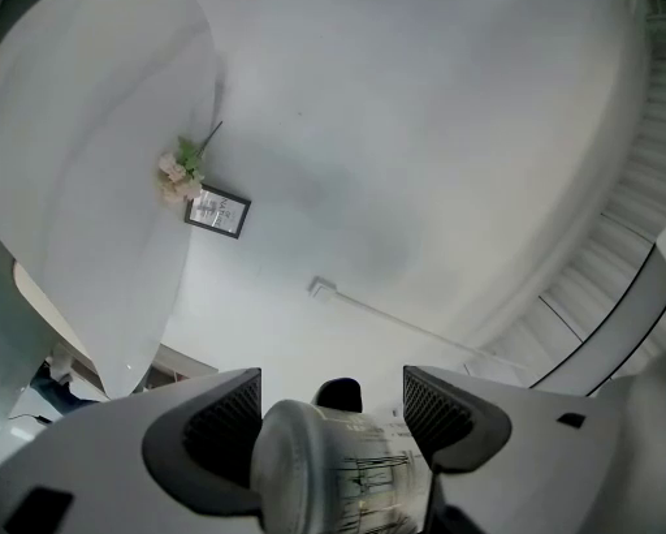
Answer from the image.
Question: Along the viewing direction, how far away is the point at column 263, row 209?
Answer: Maybe 775mm.

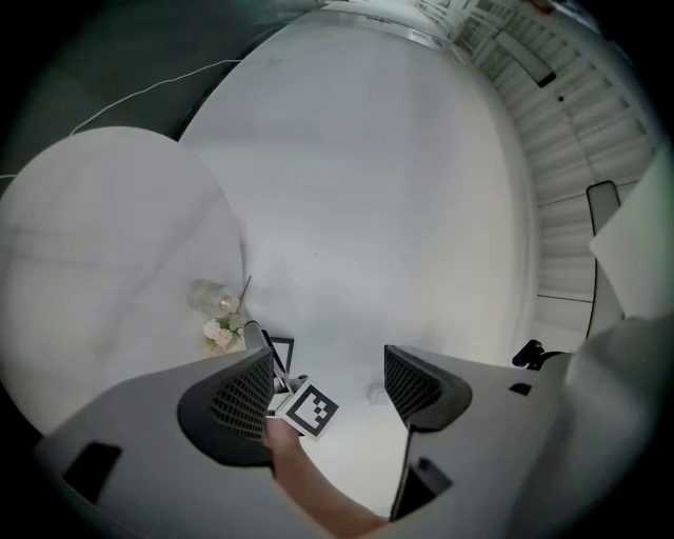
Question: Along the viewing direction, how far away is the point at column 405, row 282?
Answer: Maybe 583mm.

